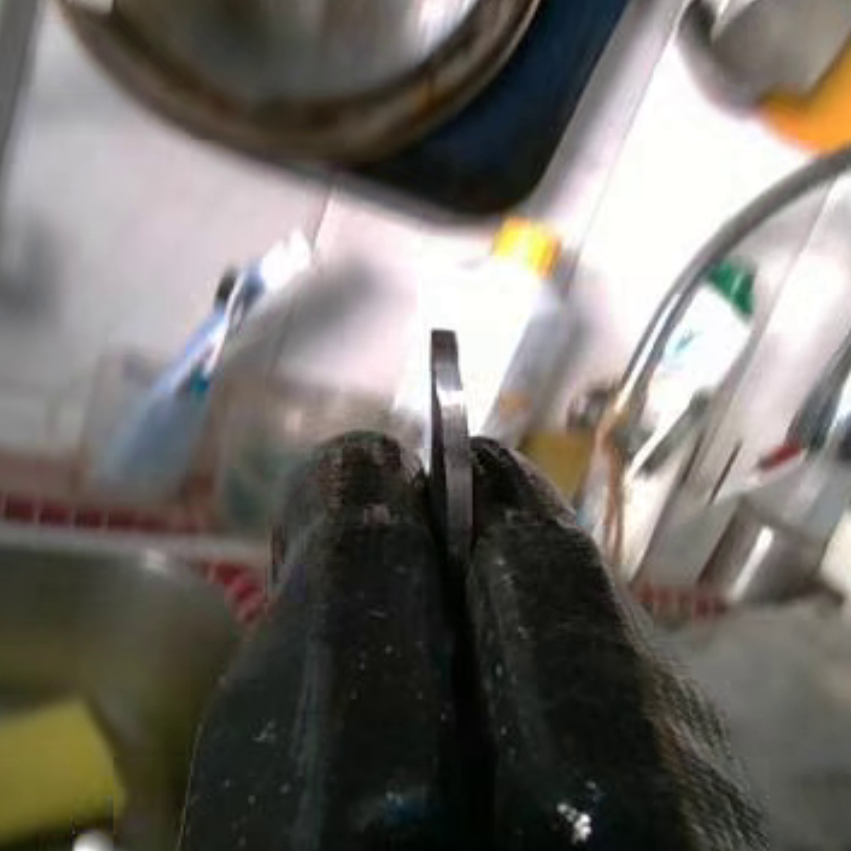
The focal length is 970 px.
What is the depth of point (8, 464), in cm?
57.6
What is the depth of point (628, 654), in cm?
6.4
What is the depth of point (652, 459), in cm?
67.5
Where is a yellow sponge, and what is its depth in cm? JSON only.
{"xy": [25, 777], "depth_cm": 52.5}
